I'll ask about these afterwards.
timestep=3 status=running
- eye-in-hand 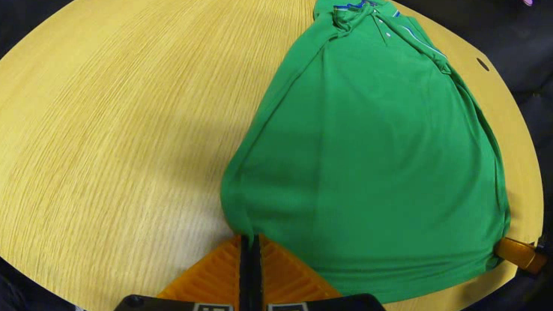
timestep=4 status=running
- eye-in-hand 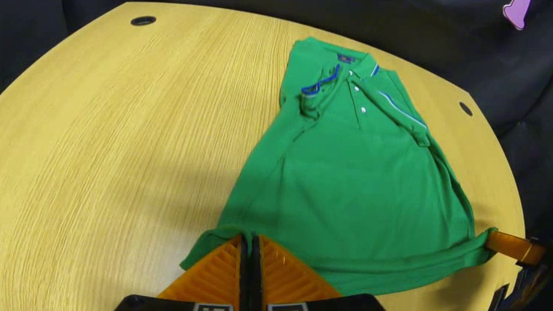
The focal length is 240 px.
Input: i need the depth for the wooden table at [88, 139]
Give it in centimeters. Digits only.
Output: 18.8
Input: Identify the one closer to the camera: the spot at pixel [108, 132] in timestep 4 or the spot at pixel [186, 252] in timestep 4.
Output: spot at pixel [186, 252] in timestep 4
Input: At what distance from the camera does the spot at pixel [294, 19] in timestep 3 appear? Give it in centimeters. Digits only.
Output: 26.4
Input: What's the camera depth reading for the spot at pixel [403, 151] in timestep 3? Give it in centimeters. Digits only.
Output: 19.3
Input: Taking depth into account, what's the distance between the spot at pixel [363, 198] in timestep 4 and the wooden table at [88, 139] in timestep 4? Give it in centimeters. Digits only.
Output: 28.8
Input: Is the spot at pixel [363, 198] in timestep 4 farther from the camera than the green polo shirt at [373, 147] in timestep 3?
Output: yes
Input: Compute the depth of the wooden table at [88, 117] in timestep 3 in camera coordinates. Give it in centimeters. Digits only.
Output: 14.7
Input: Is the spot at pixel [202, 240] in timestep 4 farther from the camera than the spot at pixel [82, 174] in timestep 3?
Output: yes
